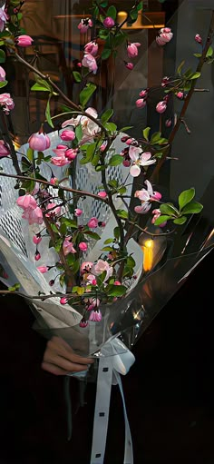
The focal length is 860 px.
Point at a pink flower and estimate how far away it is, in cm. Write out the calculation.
Location: (139, 160)
Edges: (135, 176), (141, 148)
Span in pixels = sqrt((141 - 135)^2 + (176 - 148)^2) = 29 px
Real span: about 4.5 cm
Distance = focal length * real span / span in pixels = 860 * 4.5 / 29 = 133.4 cm
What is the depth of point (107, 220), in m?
1.59
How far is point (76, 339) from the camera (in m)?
1.51
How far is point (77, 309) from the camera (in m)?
1.44
